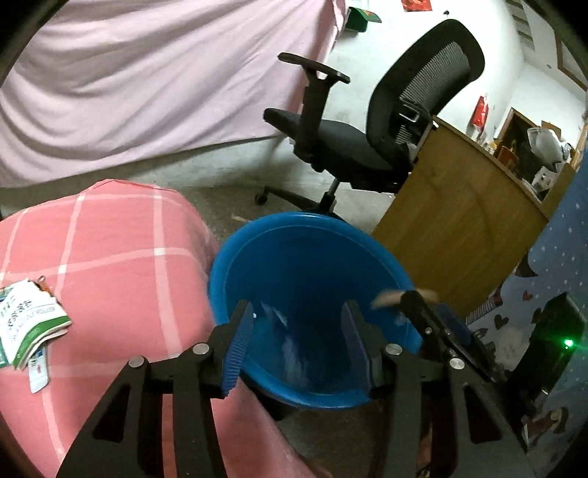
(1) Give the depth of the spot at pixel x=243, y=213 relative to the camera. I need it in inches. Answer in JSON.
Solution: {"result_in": 40.2}
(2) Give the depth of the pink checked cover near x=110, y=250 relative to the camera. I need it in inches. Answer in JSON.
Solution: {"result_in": 5.9}
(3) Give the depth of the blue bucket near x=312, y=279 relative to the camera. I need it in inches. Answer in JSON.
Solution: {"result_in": 15.5}
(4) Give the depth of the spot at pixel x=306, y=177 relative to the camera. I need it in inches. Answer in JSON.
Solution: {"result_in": 51.4}
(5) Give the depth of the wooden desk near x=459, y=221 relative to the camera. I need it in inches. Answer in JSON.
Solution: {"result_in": 17.3}
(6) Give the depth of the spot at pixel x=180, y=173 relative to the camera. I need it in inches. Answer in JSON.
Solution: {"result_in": 36.9}
